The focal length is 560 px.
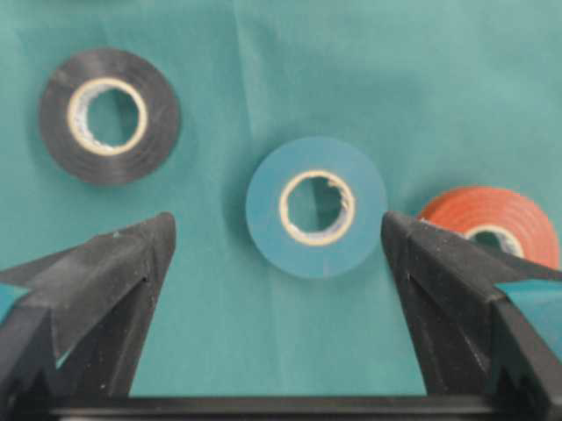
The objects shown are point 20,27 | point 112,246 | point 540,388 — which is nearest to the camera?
point 540,388

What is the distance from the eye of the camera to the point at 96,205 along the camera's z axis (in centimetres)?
29.5

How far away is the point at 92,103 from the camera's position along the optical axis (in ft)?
0.947

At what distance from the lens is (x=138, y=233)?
13.9 cm

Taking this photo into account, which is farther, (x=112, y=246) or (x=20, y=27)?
(x=20, y=27)

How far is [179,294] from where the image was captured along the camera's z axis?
0.300 metres

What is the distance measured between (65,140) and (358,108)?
149mm

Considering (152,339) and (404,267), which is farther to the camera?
(152,339)

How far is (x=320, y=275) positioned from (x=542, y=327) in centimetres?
19.4

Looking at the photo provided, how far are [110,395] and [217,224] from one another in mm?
180

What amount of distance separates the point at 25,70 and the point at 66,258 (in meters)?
0.209

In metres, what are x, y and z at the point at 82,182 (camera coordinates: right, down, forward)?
(-0.102, -0.014, 0.294)

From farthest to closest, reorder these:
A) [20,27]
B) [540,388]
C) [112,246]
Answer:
1. [20,27]
2. [112,246]
3. [540,388]

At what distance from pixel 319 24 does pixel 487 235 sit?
5.64 inches

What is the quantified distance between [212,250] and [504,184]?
0.160m

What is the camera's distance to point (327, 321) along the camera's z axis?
305 millimetres

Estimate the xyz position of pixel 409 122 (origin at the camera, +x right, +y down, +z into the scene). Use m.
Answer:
(0.070, -0.046, 0.299)

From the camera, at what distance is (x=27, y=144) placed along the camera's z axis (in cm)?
29.1

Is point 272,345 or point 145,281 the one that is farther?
point 272,345

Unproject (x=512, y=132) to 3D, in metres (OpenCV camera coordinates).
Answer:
(0.125, -0.041, 0.301)

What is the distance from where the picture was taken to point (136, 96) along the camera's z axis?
0.274 metres

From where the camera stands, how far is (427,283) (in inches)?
5.18

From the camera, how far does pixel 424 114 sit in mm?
299
